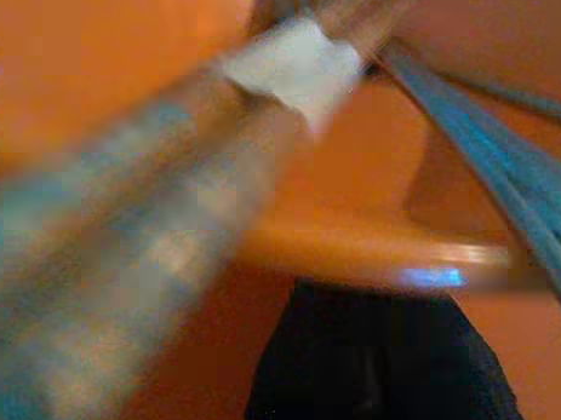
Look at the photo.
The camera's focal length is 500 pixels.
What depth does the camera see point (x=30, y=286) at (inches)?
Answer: About 2.3 inches.
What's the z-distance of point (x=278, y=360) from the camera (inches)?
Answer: About 2.6 inches.
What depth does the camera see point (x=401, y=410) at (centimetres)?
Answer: About 5.8 centimetres.
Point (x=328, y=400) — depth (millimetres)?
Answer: About 60 millimetres.
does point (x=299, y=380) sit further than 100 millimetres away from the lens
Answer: No.
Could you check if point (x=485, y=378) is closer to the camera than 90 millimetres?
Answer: Yes.
